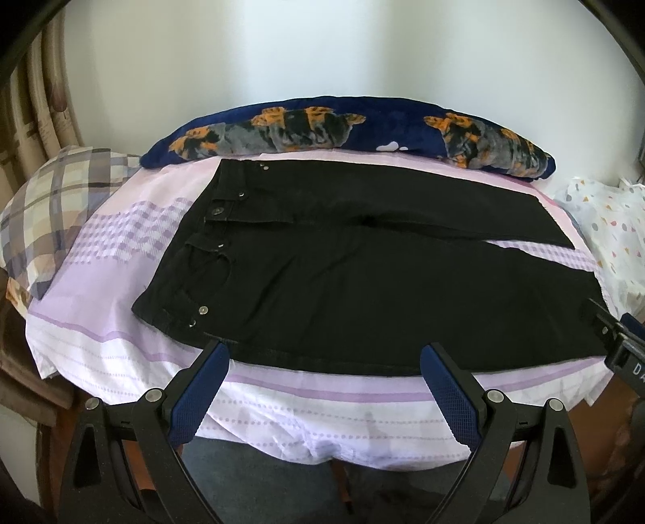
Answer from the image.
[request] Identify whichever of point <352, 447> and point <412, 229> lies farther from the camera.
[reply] point <412, 229>
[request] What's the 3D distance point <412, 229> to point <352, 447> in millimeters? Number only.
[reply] 268
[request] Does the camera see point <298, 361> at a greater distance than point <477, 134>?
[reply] nope
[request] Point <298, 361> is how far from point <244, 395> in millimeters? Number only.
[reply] 52
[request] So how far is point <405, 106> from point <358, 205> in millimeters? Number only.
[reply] 317
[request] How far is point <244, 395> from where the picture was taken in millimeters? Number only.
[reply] 169
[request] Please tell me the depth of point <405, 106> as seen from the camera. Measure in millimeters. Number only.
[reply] 429
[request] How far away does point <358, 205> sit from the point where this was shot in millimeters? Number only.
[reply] 324
